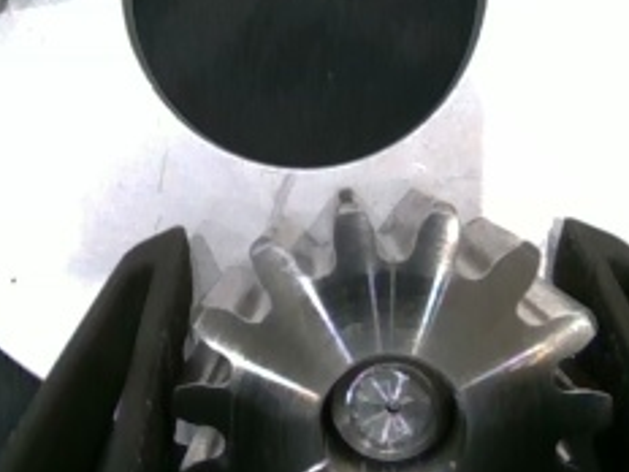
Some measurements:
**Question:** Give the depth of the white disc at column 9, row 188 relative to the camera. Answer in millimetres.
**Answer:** It's about 126 millimetres away.

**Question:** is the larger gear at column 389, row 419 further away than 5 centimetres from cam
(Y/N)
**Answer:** Y.

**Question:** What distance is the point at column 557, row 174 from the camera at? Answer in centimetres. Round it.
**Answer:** Somewhere near 12 centimetres.

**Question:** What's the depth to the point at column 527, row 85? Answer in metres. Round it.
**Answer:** About 0.12 metres from the camera.

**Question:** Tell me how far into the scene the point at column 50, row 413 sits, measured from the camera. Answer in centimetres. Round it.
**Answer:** It's about 9 centimetres away.

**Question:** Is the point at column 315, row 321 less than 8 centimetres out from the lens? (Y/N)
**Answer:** N.

